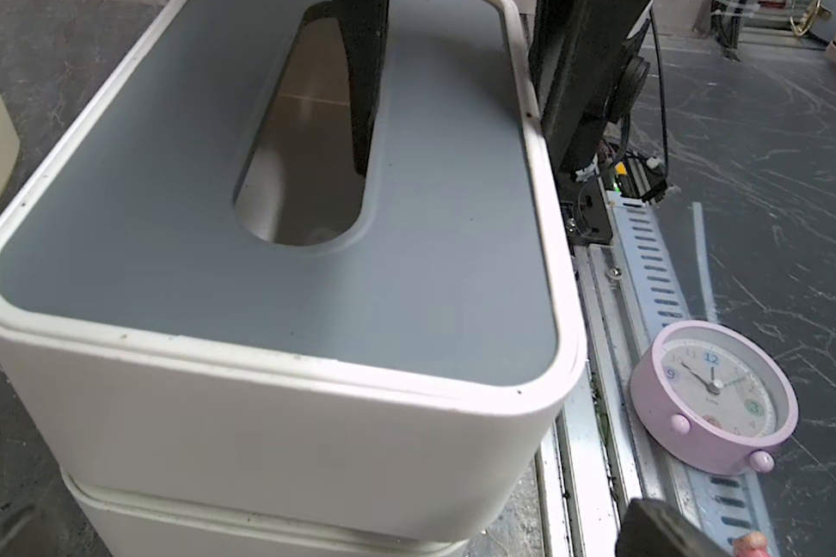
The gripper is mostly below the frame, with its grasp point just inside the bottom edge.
Question: how far to the top grey-lidded box at [144, 254] from gripper tips in each direction
A rough figure will do.
Answer: Looks like 4 cm to the left, 3 cm up and 4 cm forward.

